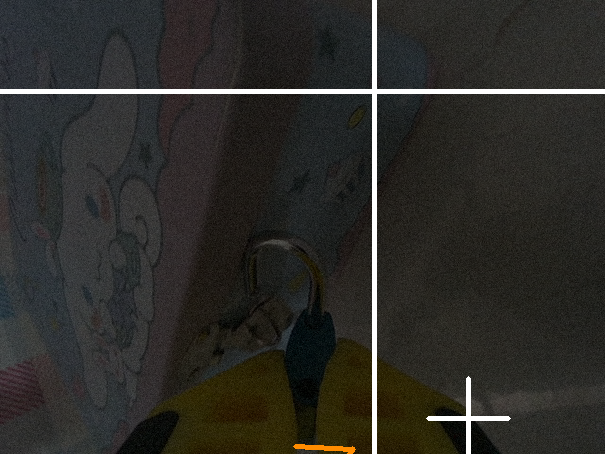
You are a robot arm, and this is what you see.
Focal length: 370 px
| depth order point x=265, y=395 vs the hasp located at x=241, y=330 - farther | the hasp located at x=241, y=330 |
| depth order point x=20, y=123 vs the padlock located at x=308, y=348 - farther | point x=20, y=123 |
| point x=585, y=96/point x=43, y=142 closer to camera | point x=585, y=96 |
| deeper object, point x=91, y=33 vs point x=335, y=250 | point x=335, y=250 |
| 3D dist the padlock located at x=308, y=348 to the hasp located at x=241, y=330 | 27 mm |
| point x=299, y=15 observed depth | 62 mm |
